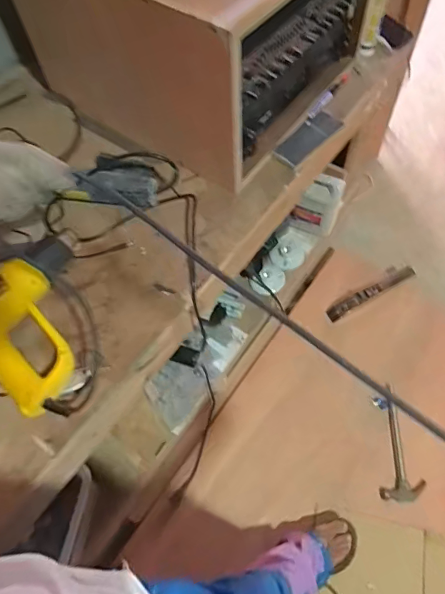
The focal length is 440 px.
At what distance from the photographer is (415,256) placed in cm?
167.1

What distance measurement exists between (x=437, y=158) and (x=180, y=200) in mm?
1490

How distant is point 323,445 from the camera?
4.456 ft

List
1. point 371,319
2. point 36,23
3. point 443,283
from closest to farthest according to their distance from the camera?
point 36,23, point 371,319, point 443,283

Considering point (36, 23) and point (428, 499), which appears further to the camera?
point (428, 499)

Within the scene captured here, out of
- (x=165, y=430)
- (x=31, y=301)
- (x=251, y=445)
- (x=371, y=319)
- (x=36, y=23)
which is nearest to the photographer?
(x=31, y=301)

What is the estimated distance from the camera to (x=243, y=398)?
1375mm

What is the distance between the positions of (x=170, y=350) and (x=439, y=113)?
6.274 ft

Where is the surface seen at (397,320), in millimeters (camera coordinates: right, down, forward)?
(597, 72, 1468)

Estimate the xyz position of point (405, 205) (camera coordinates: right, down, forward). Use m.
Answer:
(0.764, -0.386, 1.742)

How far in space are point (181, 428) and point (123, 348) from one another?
61.5 cm

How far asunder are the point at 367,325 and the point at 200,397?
61.3cm

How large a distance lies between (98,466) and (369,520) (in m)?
0.727

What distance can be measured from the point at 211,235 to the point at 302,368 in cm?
79.4

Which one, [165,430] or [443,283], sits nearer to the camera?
[165,430]

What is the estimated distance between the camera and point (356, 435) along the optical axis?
4.467ft

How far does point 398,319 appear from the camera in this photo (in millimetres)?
1469

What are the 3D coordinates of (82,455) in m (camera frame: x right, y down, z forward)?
(-0.206, 0.232, 0.730)

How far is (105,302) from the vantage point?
2.446 feet

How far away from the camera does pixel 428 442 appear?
1264 millimetres

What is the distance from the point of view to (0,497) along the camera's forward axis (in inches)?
24.81

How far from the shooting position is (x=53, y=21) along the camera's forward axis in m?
0.884

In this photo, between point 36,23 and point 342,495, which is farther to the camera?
point 342,495
